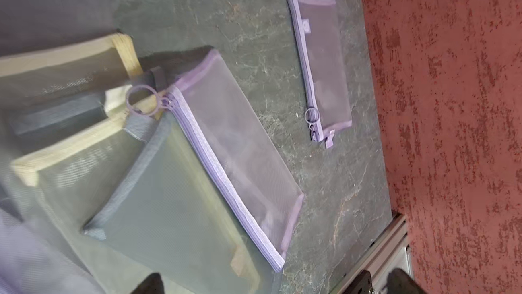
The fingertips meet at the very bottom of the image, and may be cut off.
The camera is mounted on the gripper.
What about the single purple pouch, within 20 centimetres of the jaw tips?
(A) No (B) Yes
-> A
